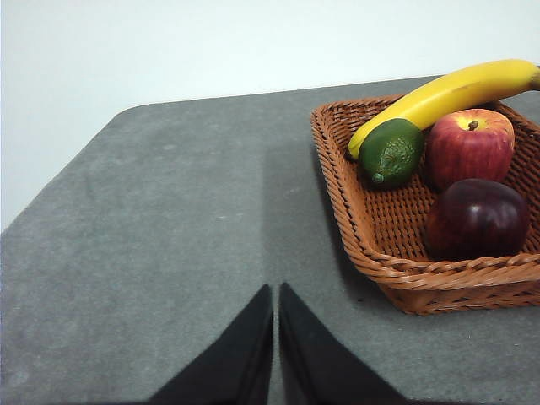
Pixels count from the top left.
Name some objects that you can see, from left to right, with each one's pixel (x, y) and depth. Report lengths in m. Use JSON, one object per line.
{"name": "brown wicker basket", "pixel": [381, 232], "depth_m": 0.318}
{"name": "green avocado", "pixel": [390, 154], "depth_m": 0.339}
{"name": "red apple", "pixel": [469, 143], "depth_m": 0.308}
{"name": "yellow banana", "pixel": [473, 85], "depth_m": 0.377}

